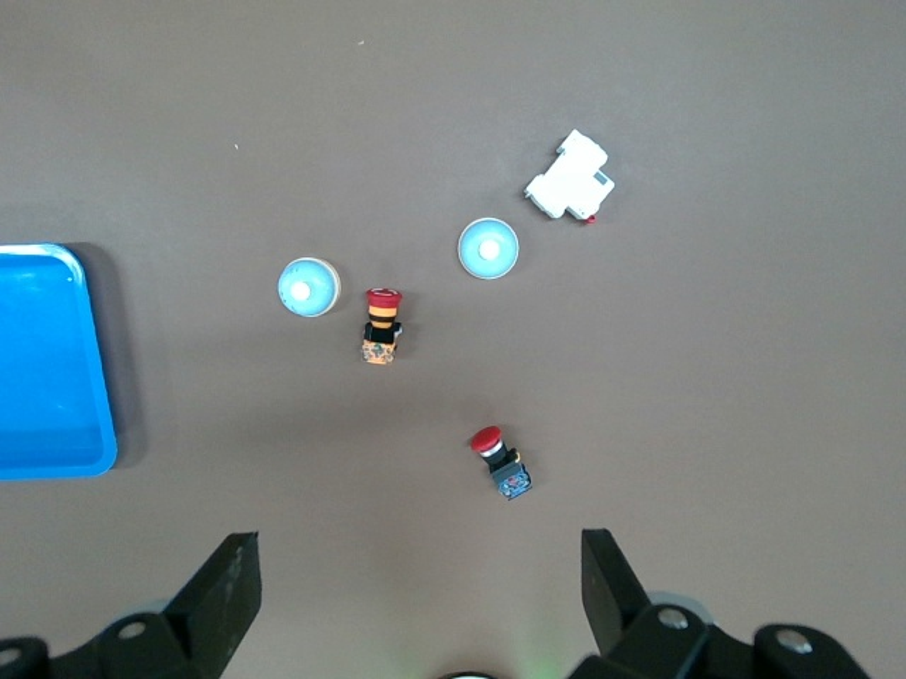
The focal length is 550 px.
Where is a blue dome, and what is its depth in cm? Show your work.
Location: (489, 244)
Edges: (488, 218), (488, 279)
Span in pixels = 279 − 218 = 61 px
Real span ≈ 6.1 cm
Distance from the camera = focal length × real span ÷ span in pixels = 550 × 6.1 ÷ 61 = 55.0 cm
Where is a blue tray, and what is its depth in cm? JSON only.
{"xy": [58, 434], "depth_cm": 64.1}
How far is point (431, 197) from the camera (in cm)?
57.5
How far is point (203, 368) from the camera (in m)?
0.620
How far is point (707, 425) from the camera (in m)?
0.615
